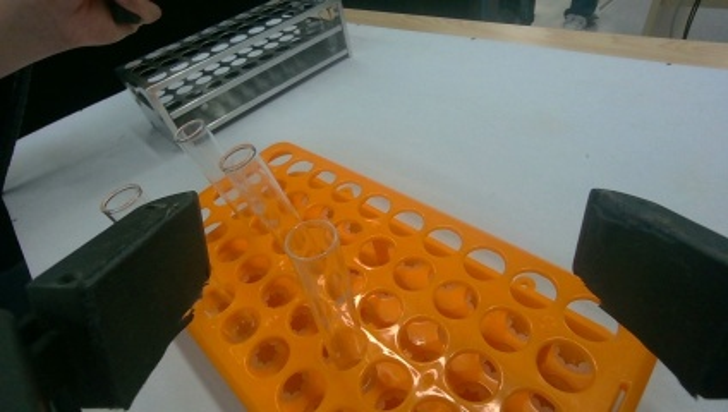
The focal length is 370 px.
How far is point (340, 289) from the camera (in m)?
0.115
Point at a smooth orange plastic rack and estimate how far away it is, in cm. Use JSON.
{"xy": [491, 339], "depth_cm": 14.6}
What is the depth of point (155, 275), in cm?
6.9
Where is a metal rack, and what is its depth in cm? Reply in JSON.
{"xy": [203, 79], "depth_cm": 38.2}
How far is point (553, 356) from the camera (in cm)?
13.8
